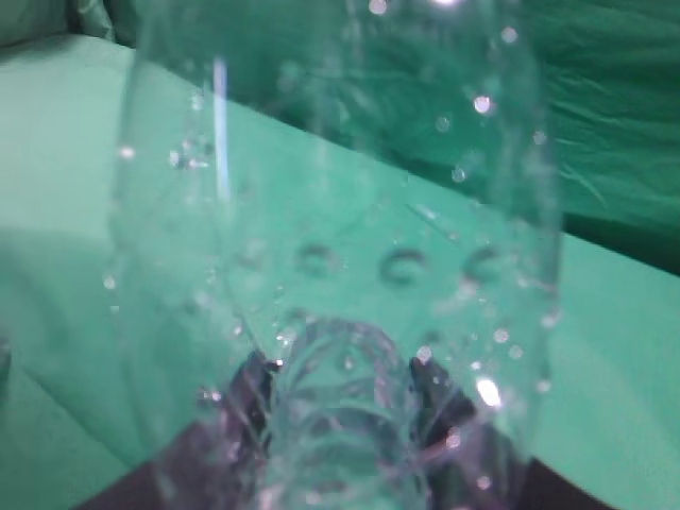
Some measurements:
measured depth of the spot at pixel <57, 261>: 387 mm.
the spot at pixel <534, 414> depth value: 311 mm.
the spot at pixel <19, 393> depth: 306 mm.
the spot at pixel <634, 64> distance from lens: 372 mm.
